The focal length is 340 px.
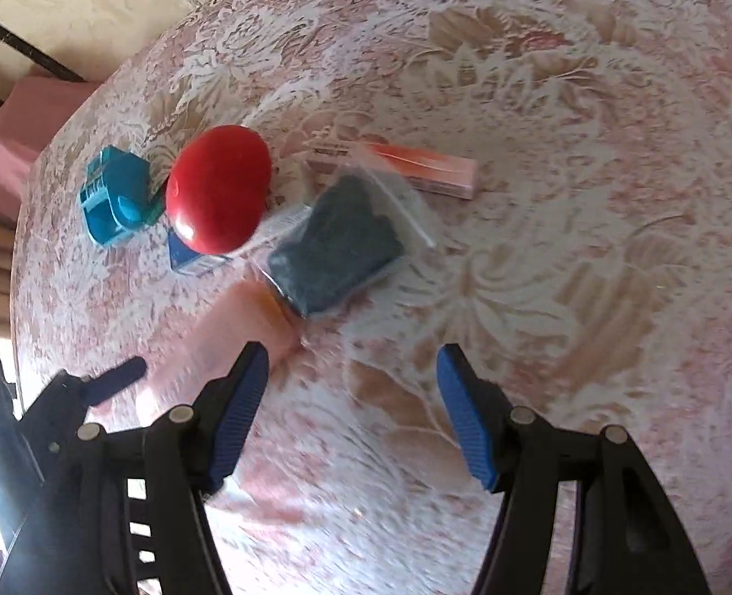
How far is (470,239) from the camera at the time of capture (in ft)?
0.53

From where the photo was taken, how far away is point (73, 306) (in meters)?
0.28

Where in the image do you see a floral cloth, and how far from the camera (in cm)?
[541,279], 15.0 cm

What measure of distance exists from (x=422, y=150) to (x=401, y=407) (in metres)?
0.13

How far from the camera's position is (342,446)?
17.3 centimetres

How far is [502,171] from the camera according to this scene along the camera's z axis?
0.523ft

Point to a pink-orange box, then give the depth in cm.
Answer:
(428, 168), 15.6 cm

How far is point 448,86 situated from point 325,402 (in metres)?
0.20

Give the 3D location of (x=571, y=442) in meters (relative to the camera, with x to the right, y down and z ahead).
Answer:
(0.052, 0.038, 0.069)

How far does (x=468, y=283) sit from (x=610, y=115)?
138 millimetres

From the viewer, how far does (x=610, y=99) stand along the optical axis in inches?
5.49

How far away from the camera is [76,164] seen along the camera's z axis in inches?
12.31

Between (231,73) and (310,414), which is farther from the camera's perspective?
(231,73)

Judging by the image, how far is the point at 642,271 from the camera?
5.23 inches

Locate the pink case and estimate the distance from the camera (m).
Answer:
(249, 328), 0.168 m

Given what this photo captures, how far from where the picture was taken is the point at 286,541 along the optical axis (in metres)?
0.18

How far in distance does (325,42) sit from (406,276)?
0.621 ft

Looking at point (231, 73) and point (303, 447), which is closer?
point (303, 447)

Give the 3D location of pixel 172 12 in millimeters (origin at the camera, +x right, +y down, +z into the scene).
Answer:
(-423, -612, 452)

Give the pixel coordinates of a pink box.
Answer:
[26,141]

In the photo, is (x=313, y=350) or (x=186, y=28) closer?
(x=313, y=350)
